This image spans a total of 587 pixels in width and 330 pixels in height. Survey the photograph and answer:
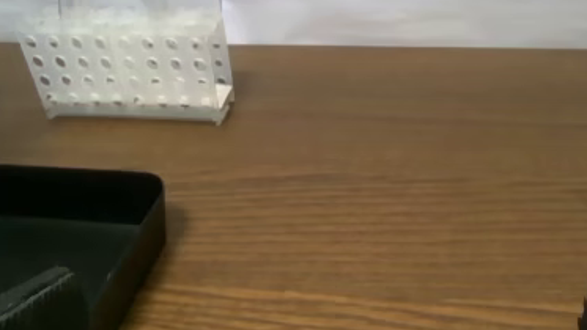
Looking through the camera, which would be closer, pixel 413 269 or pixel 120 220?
pixel 413 269

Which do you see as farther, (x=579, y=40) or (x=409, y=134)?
(x=579, y=40)

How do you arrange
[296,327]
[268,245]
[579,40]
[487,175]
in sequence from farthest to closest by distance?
[579,40] > [487,175] > [268,245] > [296,327]

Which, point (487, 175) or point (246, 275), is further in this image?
point (487, 175)

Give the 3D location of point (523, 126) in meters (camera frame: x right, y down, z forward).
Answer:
(0.210, -0.035, 0.454)

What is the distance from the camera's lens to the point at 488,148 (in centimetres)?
43.0

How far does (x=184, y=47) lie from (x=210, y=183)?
125 mm

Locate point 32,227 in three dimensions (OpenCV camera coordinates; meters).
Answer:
(-0.185, 0.044, 0.383)

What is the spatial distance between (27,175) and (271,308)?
19.8 cm

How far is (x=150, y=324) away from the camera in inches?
12.12

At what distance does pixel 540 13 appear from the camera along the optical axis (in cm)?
56.2

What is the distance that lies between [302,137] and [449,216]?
15.6cm

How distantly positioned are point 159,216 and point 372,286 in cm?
14.1

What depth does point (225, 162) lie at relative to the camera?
17.30 inches

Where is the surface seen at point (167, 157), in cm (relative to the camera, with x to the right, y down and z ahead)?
(-10.6, -0.6, 45.0)

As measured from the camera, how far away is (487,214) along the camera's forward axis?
363mm

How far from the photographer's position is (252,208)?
38.8 centimetres

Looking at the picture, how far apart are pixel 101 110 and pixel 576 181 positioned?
429 mm

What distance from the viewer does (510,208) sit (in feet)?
1.205

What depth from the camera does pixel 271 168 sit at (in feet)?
1.398

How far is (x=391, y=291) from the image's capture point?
314 mm

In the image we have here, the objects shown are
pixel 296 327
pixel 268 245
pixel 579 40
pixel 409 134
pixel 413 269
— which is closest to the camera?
pixel 296 327

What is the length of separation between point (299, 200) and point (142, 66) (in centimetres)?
19.9
